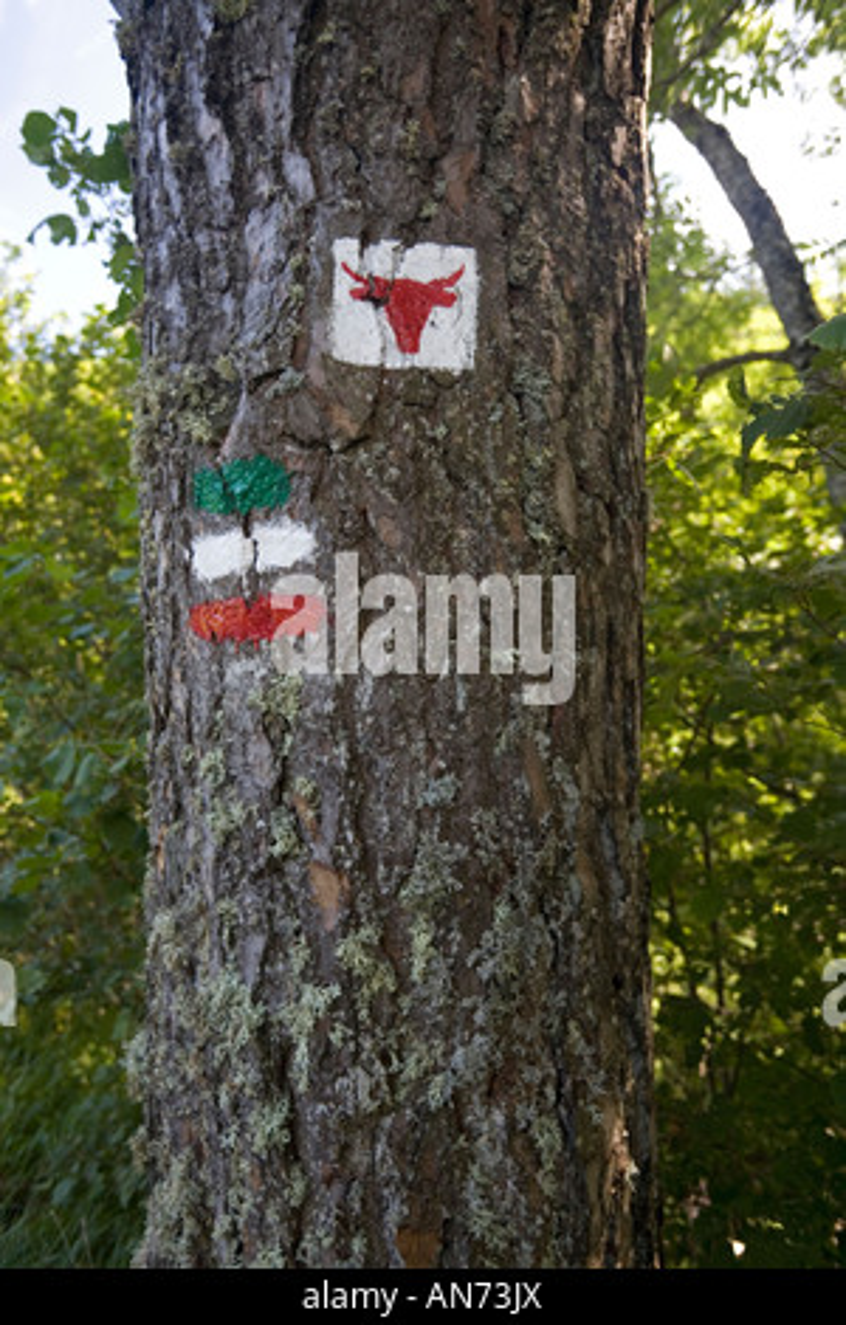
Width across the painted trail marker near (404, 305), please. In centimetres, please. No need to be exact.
11
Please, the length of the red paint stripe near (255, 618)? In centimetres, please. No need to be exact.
10
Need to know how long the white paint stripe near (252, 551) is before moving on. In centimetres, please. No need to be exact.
10
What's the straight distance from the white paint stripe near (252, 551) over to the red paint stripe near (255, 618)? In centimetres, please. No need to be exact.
5
